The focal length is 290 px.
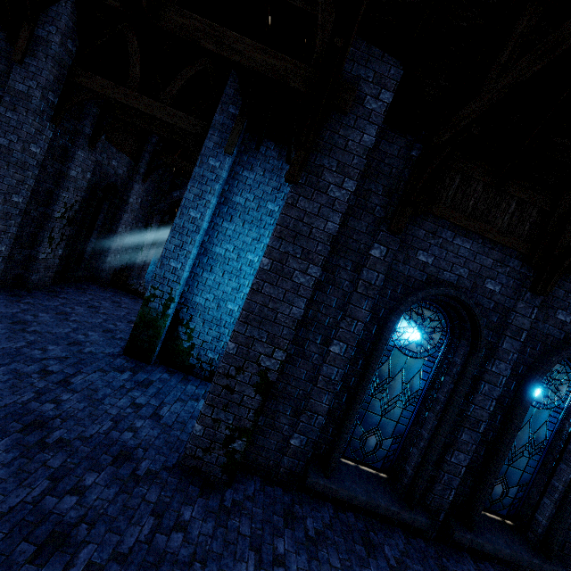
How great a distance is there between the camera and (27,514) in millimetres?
3441

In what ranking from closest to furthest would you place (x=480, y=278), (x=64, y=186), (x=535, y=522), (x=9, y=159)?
(x=480, y=278)
(x=535, y=522)
(x=9, y=159)
(x=64, y=186)

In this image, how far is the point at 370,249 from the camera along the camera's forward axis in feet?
17.4

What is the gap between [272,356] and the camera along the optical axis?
16.0 ft

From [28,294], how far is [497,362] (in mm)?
13123

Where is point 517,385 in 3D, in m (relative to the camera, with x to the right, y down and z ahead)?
(4.55, 1.97, 5.61)

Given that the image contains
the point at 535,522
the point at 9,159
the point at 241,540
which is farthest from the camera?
the point at 9,159

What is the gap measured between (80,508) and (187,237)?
5.91 meters

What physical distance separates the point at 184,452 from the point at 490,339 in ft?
19.9

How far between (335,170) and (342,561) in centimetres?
626

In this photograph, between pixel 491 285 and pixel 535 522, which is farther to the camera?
pixel 535 522

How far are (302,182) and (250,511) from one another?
18.1 ft

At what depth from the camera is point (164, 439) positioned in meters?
5.52

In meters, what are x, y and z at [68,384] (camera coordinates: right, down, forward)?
(-4.55, 2.09, 5.98)

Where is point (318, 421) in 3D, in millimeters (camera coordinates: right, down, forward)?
(638, 2593, 5441)

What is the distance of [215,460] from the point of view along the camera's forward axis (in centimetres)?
497

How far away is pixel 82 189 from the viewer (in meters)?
10.3

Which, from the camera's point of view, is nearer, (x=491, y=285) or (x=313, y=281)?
(x=313, y=281)

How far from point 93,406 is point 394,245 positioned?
660cm

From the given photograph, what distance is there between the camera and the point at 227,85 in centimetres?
766

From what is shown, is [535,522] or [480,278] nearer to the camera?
[480,278]

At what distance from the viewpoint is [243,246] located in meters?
8.22

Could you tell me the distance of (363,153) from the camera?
4.73 meters
